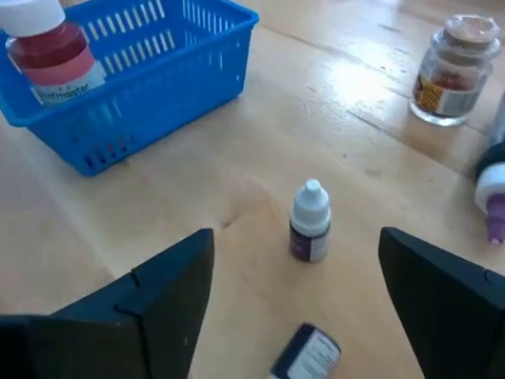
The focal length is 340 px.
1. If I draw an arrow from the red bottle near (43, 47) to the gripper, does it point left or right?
right
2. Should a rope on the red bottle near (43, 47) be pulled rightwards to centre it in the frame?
yes
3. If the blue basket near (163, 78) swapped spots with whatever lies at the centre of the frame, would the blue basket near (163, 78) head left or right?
right
